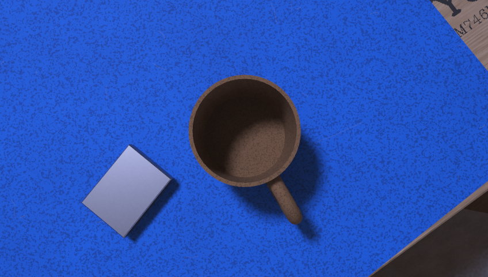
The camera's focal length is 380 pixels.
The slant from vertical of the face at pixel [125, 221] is 90 deg.
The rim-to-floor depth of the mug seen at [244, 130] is 0.054 m.
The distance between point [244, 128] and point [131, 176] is 0.093 m.
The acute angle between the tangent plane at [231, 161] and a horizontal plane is 0 deg.
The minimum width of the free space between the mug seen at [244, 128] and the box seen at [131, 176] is 0.029 m.
